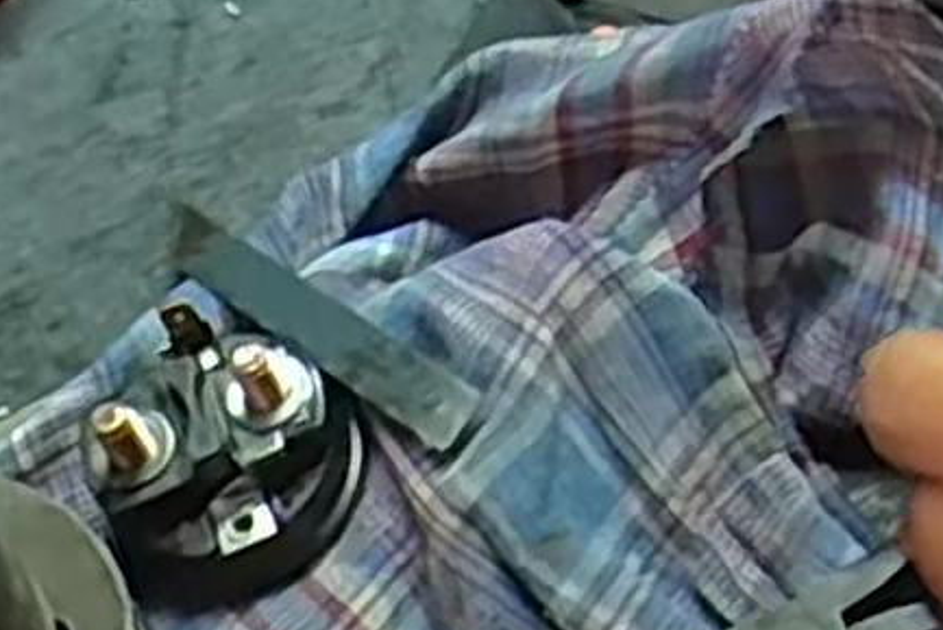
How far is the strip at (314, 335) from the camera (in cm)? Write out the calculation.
Edges: (175, 223), (470, 433)
Real span ~ 7.0 cm
Span in the image = sqrt((470 - 175)**2 + (433 - 223)**2) = 362 px
Focal length ~ 1560 px
Depth = focal length * real span / span in the image = 1560 * 7.0 / 362 = 30.2 cm
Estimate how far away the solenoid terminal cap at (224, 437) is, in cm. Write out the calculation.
Edges: (185, 300), (185, 612)
Real span ~ 5.6 cm
Span in the image = 612 - 300 = 312 px
Depth = focal length * real span / span in the image = 1560 * 5.6 / 312 = 28.0 cm
